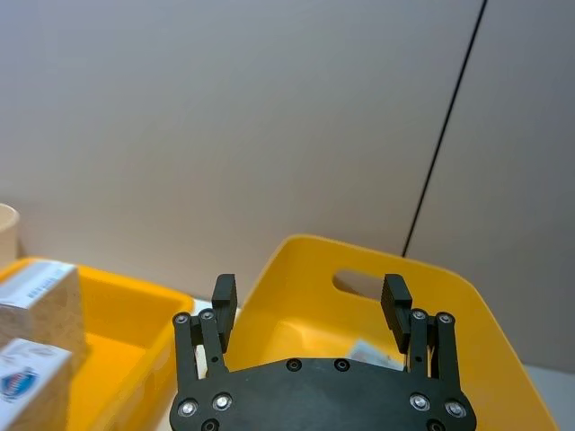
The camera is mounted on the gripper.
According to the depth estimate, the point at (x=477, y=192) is 372 millimetres from the camera.
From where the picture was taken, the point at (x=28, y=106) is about 381 millimetres away.
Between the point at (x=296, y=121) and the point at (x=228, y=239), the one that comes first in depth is the point at (x=296, y=121).
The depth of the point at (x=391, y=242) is 403 millimetres.
